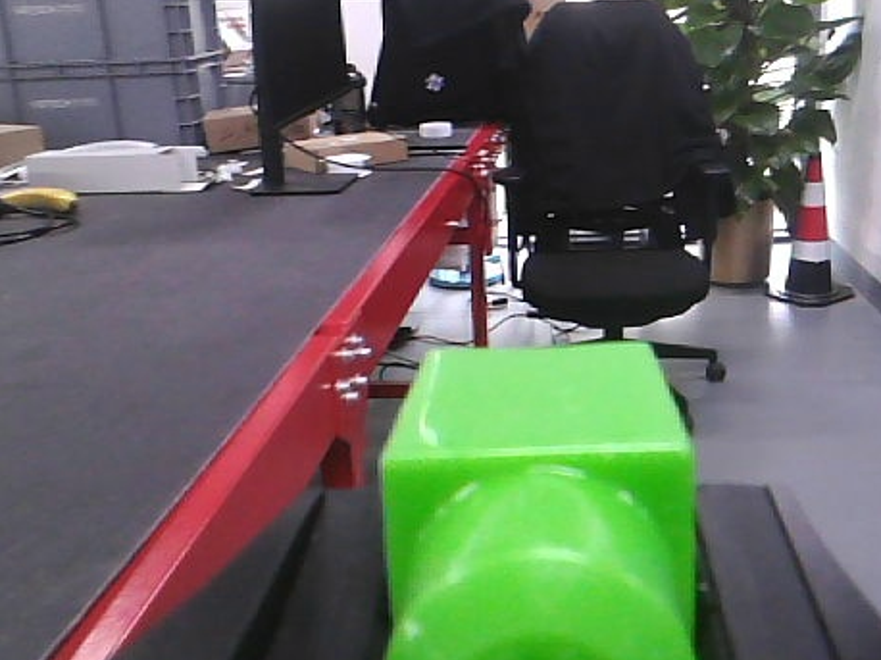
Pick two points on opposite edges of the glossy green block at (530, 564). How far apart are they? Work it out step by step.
True span ≈ 2.9 cm
Edge pixels: (390, 565), (694, 563)
Apparent span = √((694 − 390)² + (565 − 563)²) = 304 px
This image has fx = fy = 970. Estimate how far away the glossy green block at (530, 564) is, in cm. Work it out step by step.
Depth = focal length × true span ÷ apparent span = 970 × 2.9 ÷ 304 = 9.3 cm
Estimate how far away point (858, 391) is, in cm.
261.8
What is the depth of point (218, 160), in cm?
218.7
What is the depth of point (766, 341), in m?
2.98
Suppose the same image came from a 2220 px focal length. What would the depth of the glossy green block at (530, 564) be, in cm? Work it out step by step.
Depth = focal length × true span ÷ apparent span = 2220 × 2.9 ÷ 304 = 21.2 cm
